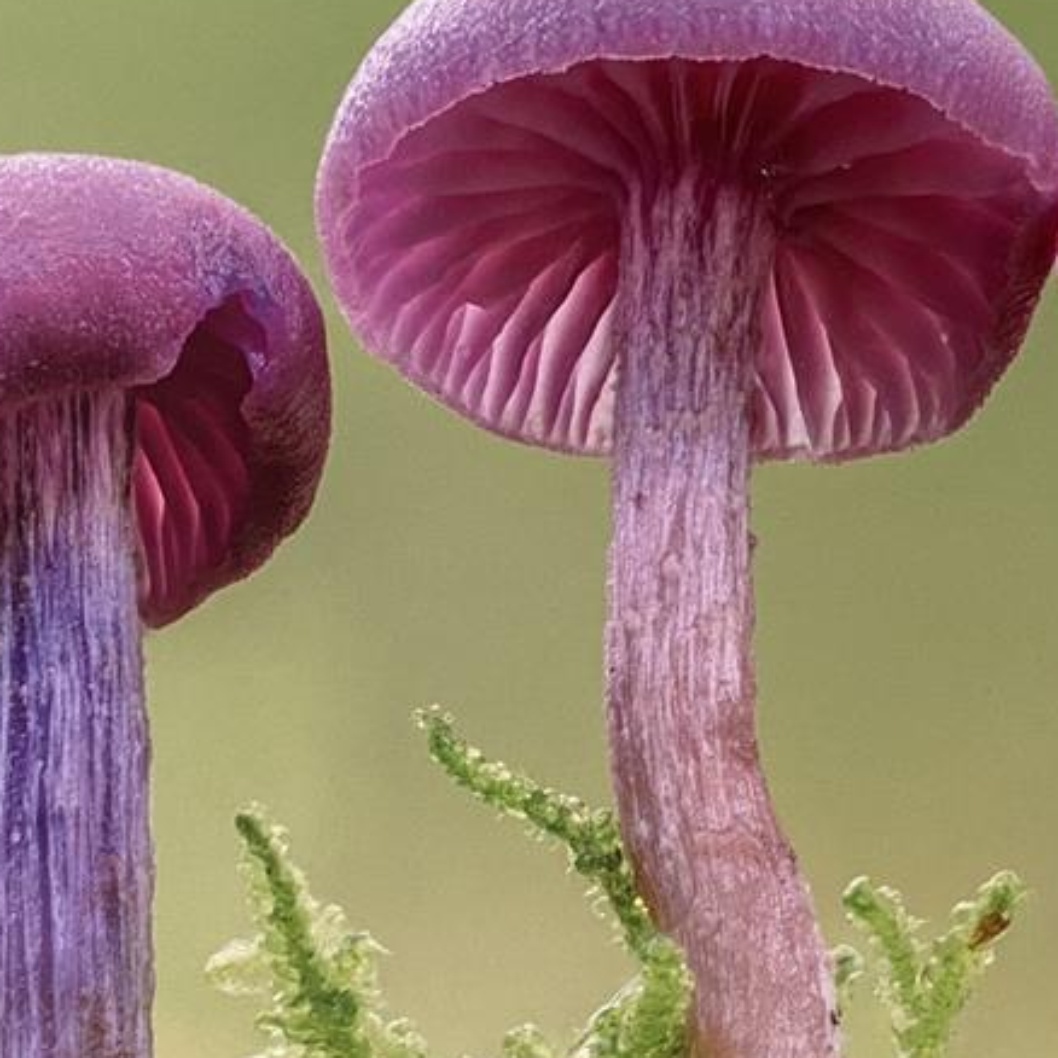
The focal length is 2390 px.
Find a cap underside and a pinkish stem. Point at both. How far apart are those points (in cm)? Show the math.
Cap underside: pixel (762, 126), depth ≈ 9.1 cm
Pinkish stem: pixel (737, 834), depth ≈ 8.5 cm
Offset in the image plane ≈ 2.6 cm
Depth offset = 9.1 - 8.5 = 0.6 cm
Straight-line distance = √(offset in the image plane² + depth offset²) = √(2.6² + 0.6²) = 2.7 cm
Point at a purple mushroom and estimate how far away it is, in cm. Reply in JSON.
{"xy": [687, 341], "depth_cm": 8.9}
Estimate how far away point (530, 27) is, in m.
0.078
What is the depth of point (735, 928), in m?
0.083
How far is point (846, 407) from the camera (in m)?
0.105
